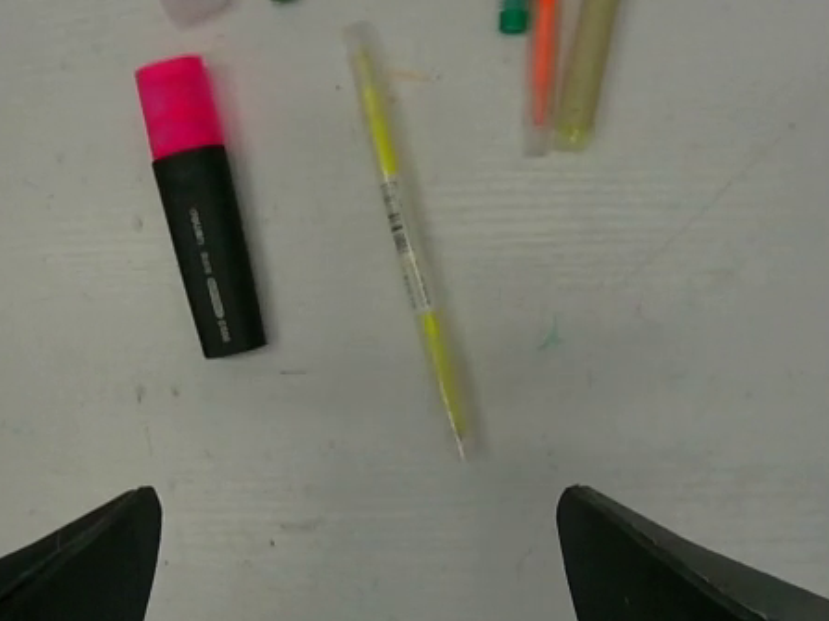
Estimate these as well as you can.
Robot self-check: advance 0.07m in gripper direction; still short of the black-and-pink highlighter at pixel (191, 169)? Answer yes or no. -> Yes.
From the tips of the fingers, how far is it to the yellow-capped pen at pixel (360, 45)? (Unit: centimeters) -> 16.8
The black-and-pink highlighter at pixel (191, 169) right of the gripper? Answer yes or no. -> No.
